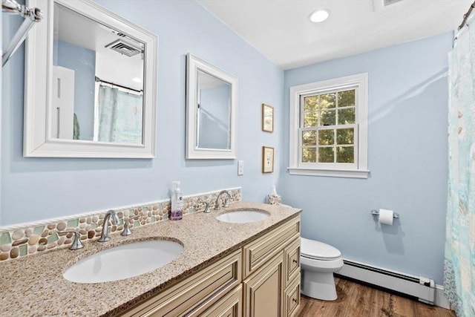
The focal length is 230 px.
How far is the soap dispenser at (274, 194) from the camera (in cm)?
242.2
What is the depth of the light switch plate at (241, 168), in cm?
205.9
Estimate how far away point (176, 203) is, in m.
1.377
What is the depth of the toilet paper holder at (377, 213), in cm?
223.4
